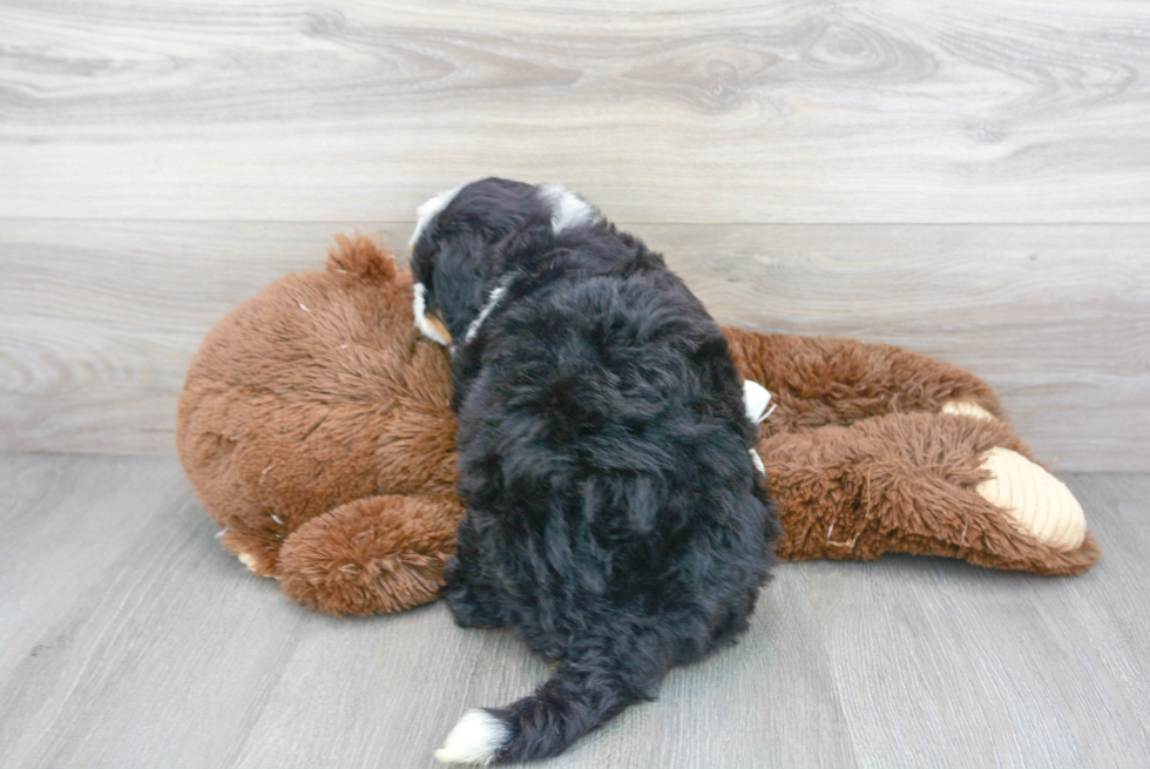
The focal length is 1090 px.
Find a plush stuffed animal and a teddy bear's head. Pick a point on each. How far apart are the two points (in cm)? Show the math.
Plush stuffed animal: pixel (380, 446), depth ≈ 65.9 cm
Teddy bear's head: pixel (315, 402), depth ≈ 66.3 cm
Gap across the image ≈ 4.9 cm
Depth gap = 66.3 − 65.9 = 0.4 cm
Distance = √(gap across the image² + depth gap²) = √(4.9² + 0.4²) = 4.9 cm
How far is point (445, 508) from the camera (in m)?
0.65
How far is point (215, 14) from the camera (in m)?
0.72
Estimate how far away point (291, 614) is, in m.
0.65
